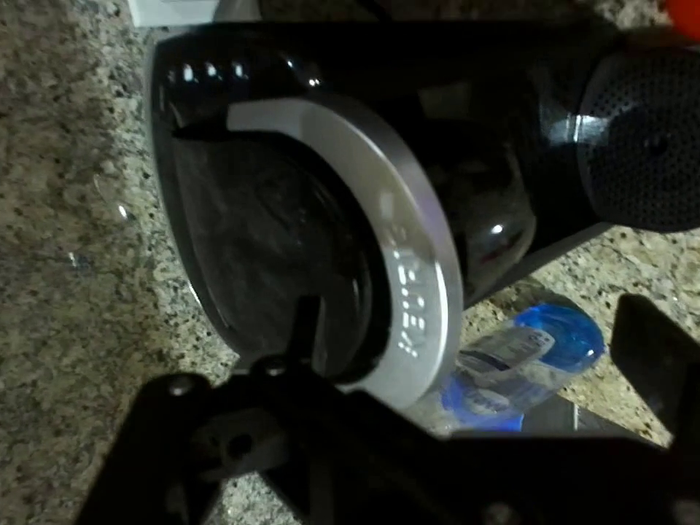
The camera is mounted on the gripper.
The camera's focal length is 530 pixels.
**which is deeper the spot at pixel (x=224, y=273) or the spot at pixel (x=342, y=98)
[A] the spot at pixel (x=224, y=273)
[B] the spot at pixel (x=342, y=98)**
A

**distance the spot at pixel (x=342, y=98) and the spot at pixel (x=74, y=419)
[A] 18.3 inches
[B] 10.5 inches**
A

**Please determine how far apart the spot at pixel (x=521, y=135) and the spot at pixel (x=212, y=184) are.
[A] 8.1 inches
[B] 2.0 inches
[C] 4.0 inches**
A

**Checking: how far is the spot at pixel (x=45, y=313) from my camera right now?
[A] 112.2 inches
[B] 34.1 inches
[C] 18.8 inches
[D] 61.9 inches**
C

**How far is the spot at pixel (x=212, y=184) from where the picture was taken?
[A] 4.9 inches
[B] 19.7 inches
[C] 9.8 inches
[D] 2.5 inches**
C

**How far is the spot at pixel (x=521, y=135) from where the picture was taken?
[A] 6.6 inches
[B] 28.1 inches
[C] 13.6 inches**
C

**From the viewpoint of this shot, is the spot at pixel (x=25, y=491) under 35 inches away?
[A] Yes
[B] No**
A

